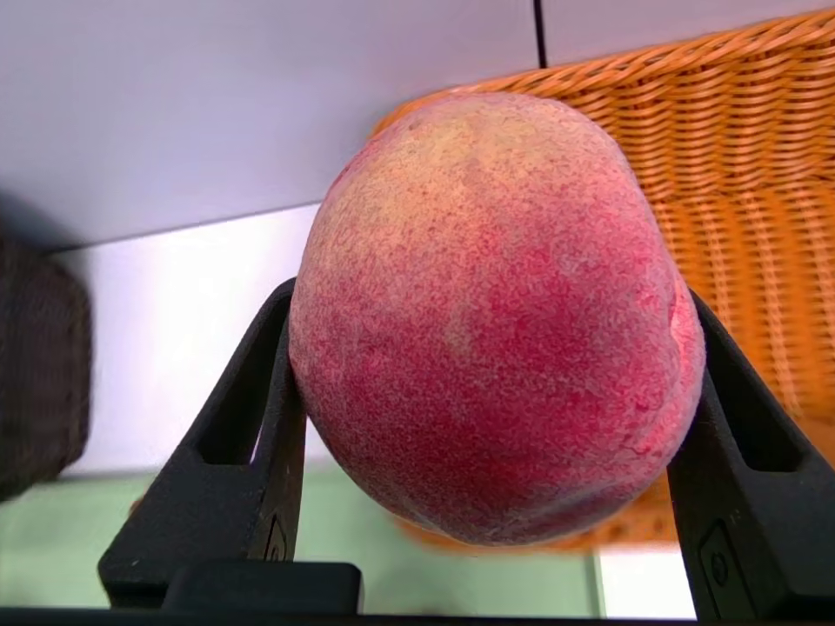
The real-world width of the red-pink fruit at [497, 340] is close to 0.060 m.
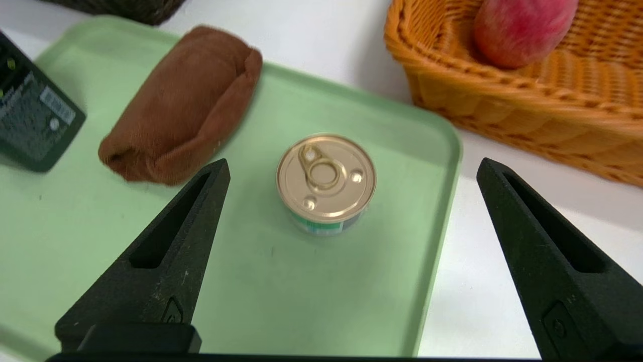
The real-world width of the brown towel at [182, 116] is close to 0.066 m.
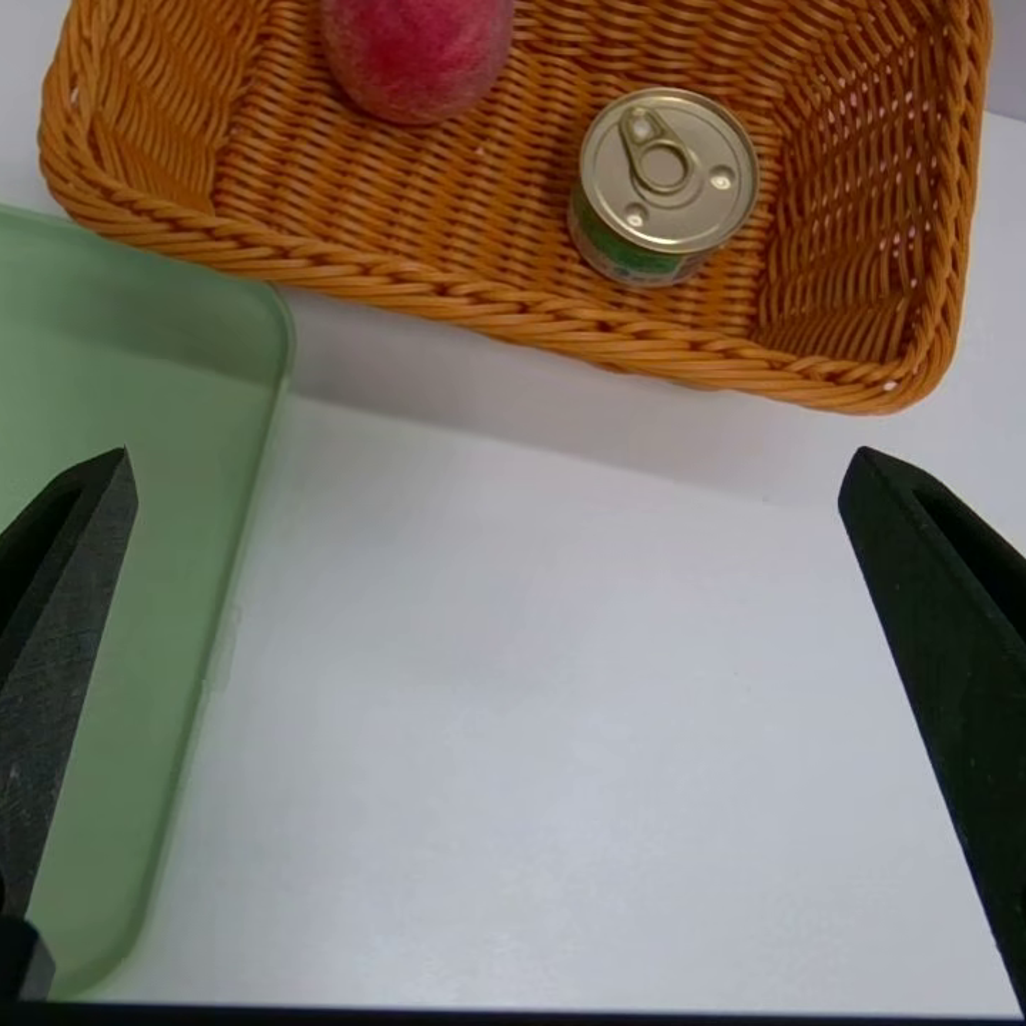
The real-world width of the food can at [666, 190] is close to 0.064 m.
